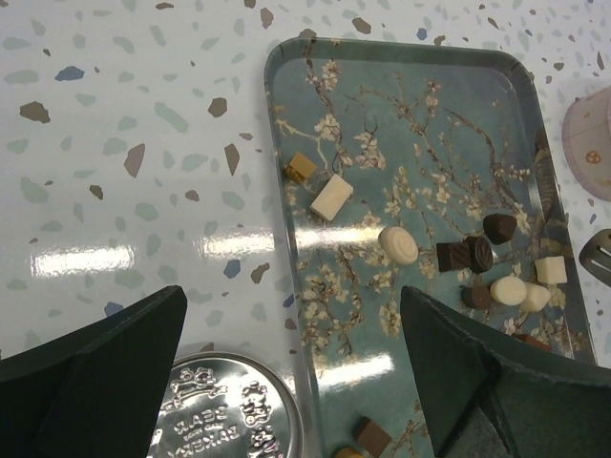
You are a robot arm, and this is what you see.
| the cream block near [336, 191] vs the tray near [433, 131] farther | tray |
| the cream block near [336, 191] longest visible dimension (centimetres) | 4 |
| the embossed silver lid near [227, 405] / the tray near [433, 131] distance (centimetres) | 31 |
